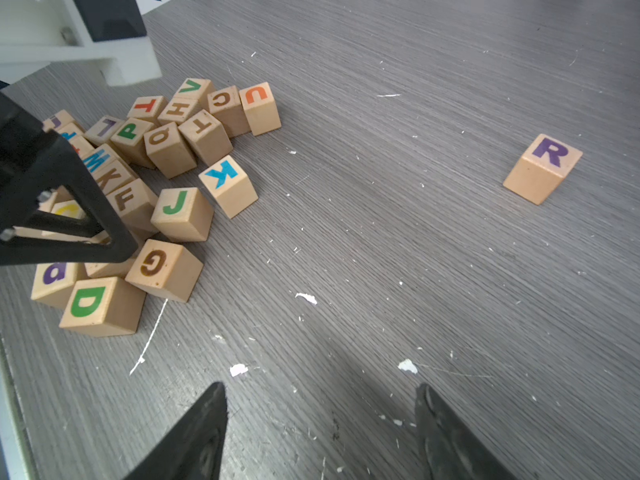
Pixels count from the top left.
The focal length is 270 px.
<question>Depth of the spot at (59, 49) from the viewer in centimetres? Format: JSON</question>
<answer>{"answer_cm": 12.7}</answer>
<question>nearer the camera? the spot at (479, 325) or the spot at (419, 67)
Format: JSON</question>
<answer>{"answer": "spot at (479, 325)"}</answer>
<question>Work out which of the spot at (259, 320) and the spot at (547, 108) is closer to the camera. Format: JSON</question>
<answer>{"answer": "spot at (259, 320)"}</answer>
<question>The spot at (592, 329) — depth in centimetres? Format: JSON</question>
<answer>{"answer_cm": 15.1}</answer>
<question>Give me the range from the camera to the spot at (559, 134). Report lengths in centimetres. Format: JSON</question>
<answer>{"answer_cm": 22.1}</answer>
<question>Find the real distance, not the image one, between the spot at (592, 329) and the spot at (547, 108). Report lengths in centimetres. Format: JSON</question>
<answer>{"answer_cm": 18.7}</answer>
